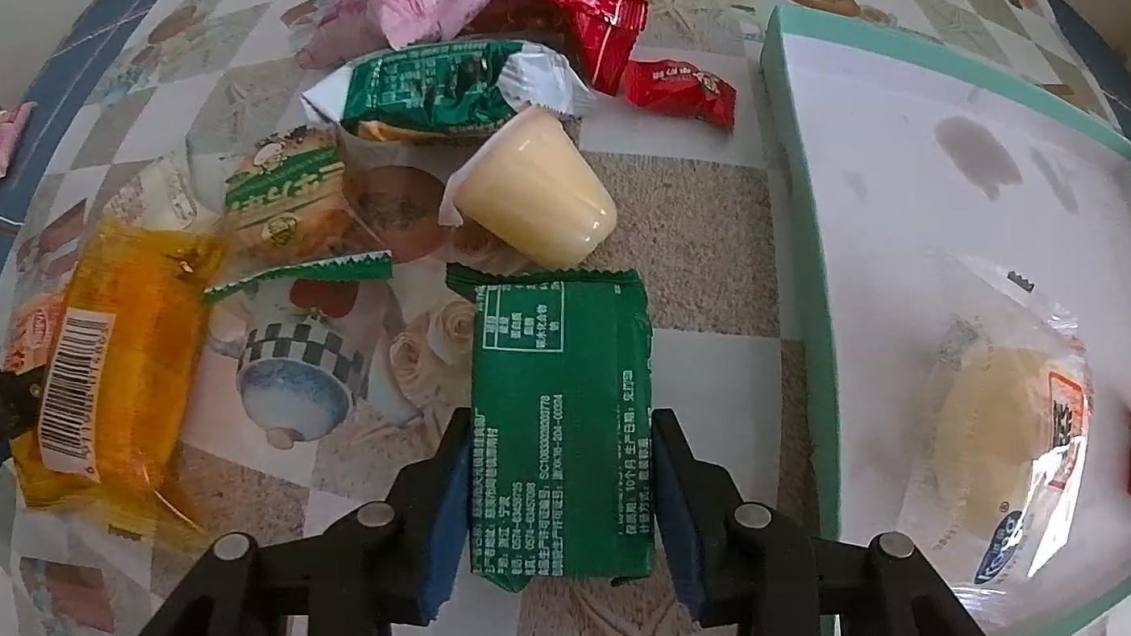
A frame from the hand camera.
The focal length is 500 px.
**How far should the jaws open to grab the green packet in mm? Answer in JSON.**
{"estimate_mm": 40}

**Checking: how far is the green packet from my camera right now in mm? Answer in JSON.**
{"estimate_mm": 107}

